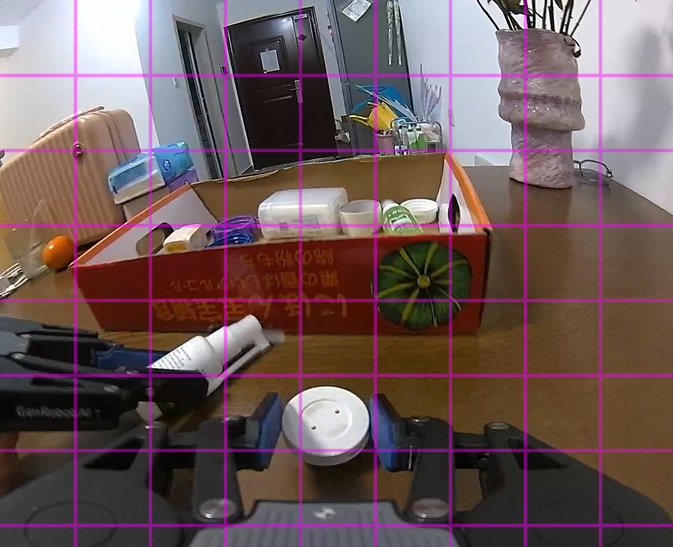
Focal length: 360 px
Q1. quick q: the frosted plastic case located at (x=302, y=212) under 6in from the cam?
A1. No.

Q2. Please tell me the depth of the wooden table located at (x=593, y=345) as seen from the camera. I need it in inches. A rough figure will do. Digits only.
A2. 7

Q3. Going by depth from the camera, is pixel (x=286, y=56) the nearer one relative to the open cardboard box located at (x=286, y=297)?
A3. No.

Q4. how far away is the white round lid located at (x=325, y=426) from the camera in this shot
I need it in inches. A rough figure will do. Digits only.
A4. 5

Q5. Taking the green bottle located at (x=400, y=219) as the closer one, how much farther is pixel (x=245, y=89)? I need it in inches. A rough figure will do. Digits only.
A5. 155

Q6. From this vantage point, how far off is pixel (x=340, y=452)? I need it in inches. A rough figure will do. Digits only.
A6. 5

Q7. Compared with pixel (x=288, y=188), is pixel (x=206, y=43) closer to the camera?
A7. No.

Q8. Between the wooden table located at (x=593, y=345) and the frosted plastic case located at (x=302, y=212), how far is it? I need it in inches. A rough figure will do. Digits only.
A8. 11

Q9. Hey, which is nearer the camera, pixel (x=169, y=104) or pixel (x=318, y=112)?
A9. pixel (x=169, y=104)

